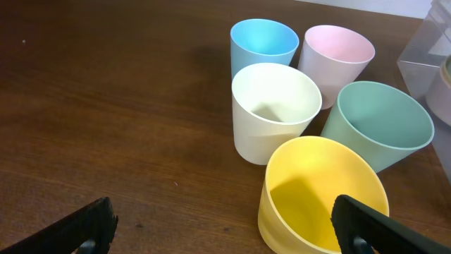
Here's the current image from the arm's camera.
1. If the left and right halves of the photo were swapped, would the pink cup located at 335,69 end up in the left half?
yes
2. Suppose the arm on whichever side of the frame is closer handles the yellow cup located at 317,170. Is that the left-side arm?
no
3. To reach the blue cup located at 263,39 starting at the pink cup located at 335,69, which would be the wrong way to move in the image, left or right?
right
4. Measuring the gap starting at the yellow cup located at 317,170 and ending at the gripper, which direction would the ruler point, from the camera's view, left or right?
left
5. If a vertical line through the gripper splits the frame and I delete the piece holding the blue cup located at 263,39, is it the right or left piece that gets deleted?
right
